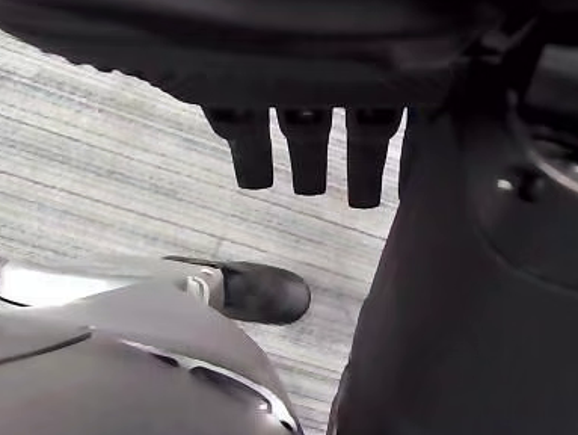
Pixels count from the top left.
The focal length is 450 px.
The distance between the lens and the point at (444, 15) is 6.0cm.
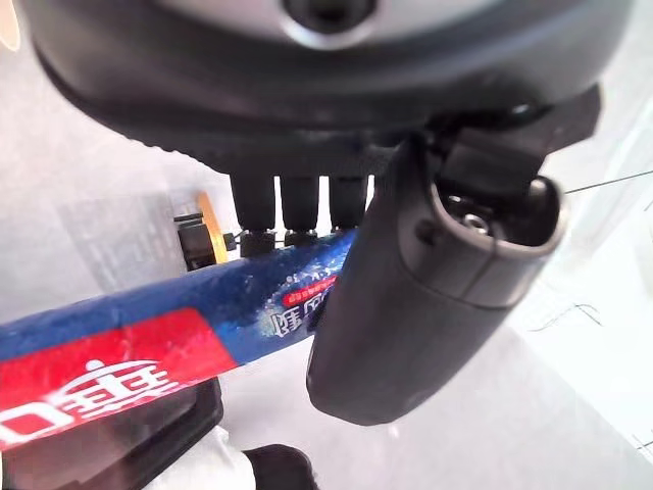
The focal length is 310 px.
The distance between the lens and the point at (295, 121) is 5.0cm.
